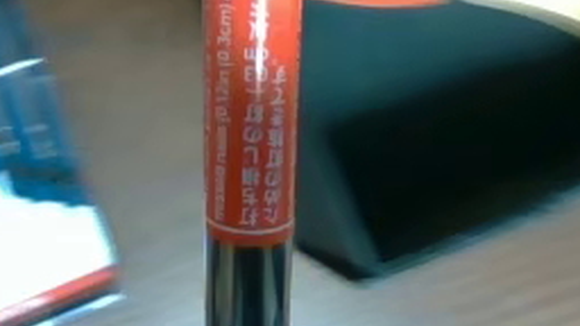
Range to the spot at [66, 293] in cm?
25.5
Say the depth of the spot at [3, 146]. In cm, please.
24.8
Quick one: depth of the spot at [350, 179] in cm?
27.5
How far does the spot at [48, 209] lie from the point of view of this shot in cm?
25.2
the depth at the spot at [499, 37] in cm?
28.8
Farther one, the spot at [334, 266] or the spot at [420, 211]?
spot at [420, 211]
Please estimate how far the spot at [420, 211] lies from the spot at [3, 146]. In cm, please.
14.8
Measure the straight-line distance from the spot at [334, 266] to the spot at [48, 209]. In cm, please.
10.1
